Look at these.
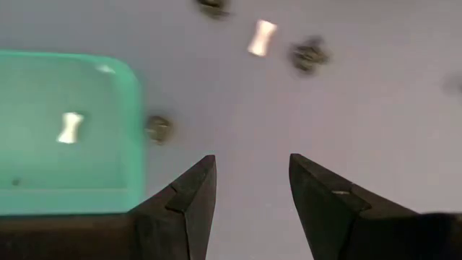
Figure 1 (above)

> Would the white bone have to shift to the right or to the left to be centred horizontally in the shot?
right
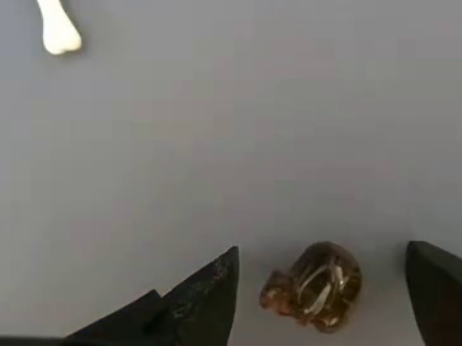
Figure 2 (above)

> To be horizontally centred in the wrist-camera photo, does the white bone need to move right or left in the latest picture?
right
